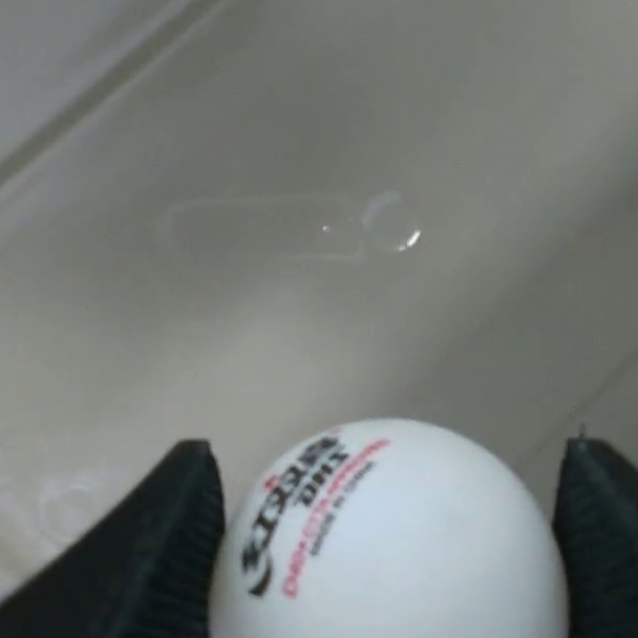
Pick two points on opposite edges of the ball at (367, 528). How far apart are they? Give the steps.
True span ≈ 3.5 cm
Edges: (228, 528), (550, 528)
Span in pixels = 550 - 228 = 322 px
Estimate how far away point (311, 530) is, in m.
0.09
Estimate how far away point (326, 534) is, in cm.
9.0
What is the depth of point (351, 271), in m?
0.16
